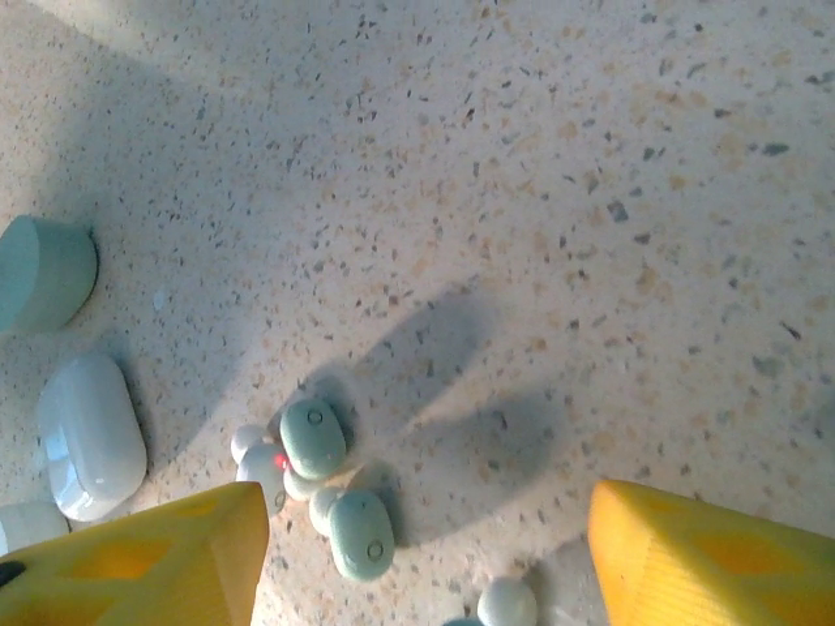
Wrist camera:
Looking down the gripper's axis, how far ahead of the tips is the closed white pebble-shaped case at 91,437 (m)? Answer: 0.074 metres
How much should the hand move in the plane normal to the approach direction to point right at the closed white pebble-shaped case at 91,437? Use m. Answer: 0.119 metres left, 0.046 metres down
